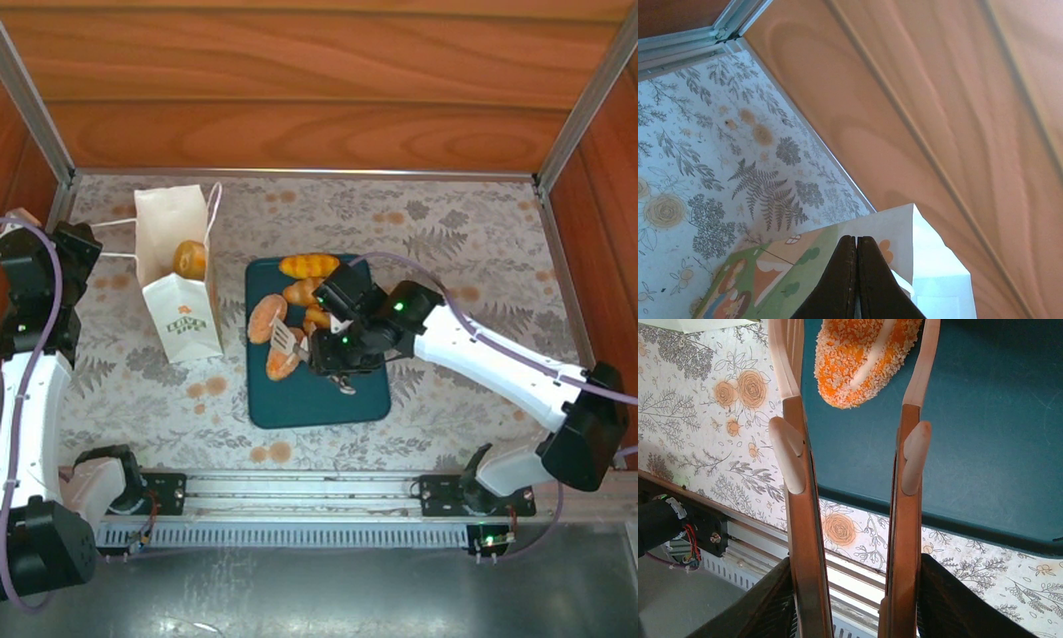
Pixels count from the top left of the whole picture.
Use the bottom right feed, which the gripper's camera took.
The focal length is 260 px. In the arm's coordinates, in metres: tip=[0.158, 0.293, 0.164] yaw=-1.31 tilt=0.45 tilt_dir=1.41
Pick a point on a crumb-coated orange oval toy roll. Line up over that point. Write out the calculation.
Crumb-coated orange oval toy roll: pixel (864, 355)
Going straight down, the gripper lands at: (856, 567)
Error right in the image ≈ -0.035 m (measured parallel to the ground, though from here the point appears right of the landing spot)
Error up in the image ≈ 0.088 m
Image right, in the arm's axes = (cos(yaw), sin(yaw)) = (cos(-1.31), sin(-1.31)) = (0.258, -0.966)
Image up, in the arm's axes = (-sin(yaw), cos(yaw)) = (0.966, 0.258)
Move = error right · image right + error up · image up = -0.035 · (0.258, -0.966) + 0.088 · (0.966, 0.258) = (0.076, 0.057) m
Target = tip + move = (0.158, 0.293) + (0.076, 0.057) = (0.234, 0.350) m
Length of the move = √(0.076² + 0.057²) = 0.095 m
Lined up before moving (within 0.02 m)? 0.095 ≥ 0.02, so no
